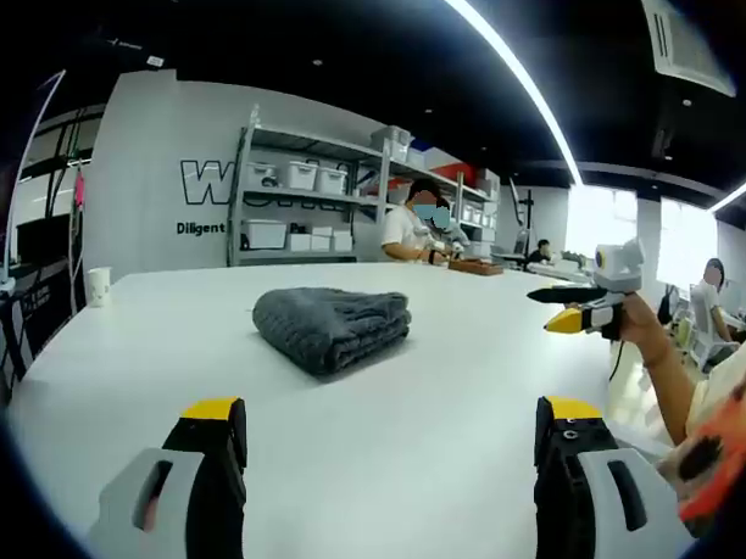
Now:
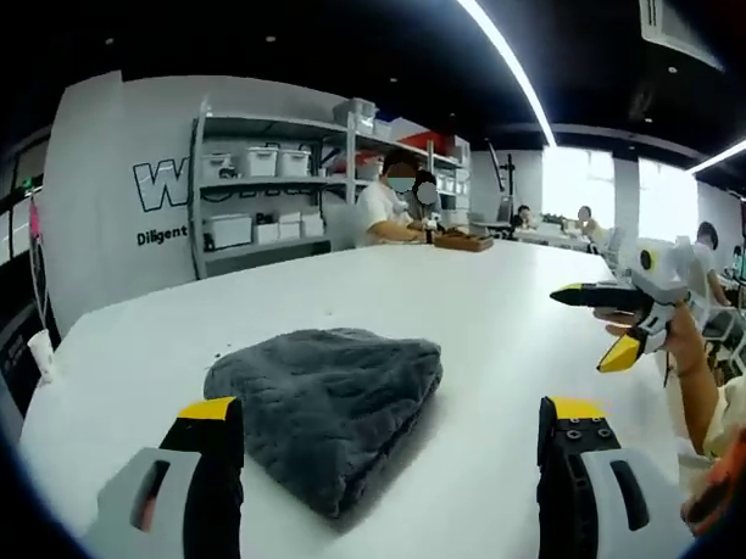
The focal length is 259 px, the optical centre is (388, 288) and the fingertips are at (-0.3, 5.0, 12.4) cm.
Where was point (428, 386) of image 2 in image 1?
[396, 316]
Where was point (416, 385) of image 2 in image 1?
[387, 312]
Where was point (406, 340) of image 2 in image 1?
[388, 293]
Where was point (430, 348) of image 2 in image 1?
[399, 295]
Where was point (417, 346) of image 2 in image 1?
[392, 294]
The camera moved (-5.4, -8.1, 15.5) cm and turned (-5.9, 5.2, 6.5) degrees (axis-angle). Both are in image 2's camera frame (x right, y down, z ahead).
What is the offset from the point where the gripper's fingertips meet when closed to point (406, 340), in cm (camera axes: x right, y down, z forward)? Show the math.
In image 1: (388, 293)
Lens distortion: small
Without the rotation = (388, 293) rotated by (5.9, -5.2, -6.5) degrees = (363, 268)
Shift in y = 268 - 340 = -72 px
Pixels from centre = 268 - 288 = -20 px
Depth = (focal length · move down - pixels from centre · move ahead) / shift = (259 · (-8.1) - (-20) · 15.5) / (-72) = (-2097.9 - (-310)) / (-72) = -1787.9 / (-72) = 24.8 cm
Right of the camera = (x - centre x) · depth / focal length = (406 - 388) · 24.8 / 259 = 1.7 cm
Down from the camera = (y - centre y) · depth / focal length = (340 - 288) · 24.8 / 259 = 5.0 cm
Offset = (right, down, depth) - fingertips = (1.7, 5.0, 24.8) - (-0.3, 5.0, 12.4) = (2.0, 0.0, 12.4) cm
Between the fingers? no
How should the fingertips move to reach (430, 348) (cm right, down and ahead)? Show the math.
In image 1: (399, 295)
Lens distortion: small
Without the rotation = (399, 295) rotated by (5.9, -5.2, -6.5) degrees = (375, 268)
Shift in y = 268 - 348 = -80 px
Pixels from centre = 268 - 288 = -20 px
Depth = (focal length · move down - pixels from centre · move ahead) / shift = (259 · (-8.1) - (-20) · 15.5) / (-80) = (-2097.9 - (-310)) / (-80) = -1787.9 / (-80) = 22.3 cm
Right of the camera ≈ 3.7 cm
Down from the camera ≈ 5.4 cm
Offset = (right, down, depth) - fingertips = (3.7, 5.4, 22.3) - (-0.3, 5.0, 12.4) = (4.0, 0.4, 9.9) cm
Between the fingers? no
